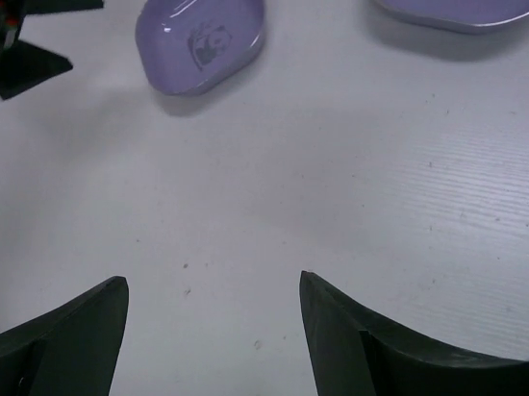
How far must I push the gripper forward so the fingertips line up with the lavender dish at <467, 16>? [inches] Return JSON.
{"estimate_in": 9.7}
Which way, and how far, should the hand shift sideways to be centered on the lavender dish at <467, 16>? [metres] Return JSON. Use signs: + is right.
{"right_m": 0.201}
